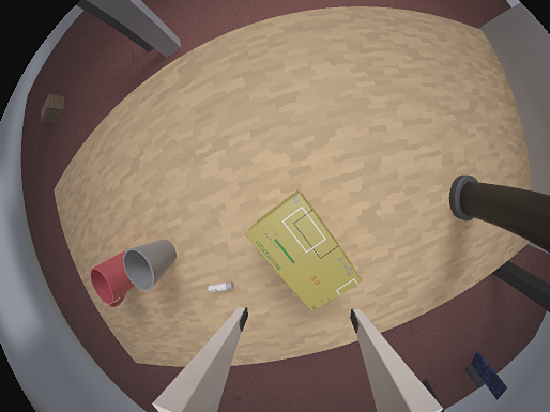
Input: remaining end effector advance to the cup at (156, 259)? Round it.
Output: Looks like 12 cm.
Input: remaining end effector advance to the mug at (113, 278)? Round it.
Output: Looks like 10 cm.
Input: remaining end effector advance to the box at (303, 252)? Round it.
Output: Looks like 10 cm.
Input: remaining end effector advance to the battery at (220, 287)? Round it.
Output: Looks like 17 cm.
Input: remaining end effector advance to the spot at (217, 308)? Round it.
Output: Looks like 19 cm.
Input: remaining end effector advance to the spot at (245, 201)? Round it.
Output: Looks like 18 cm.
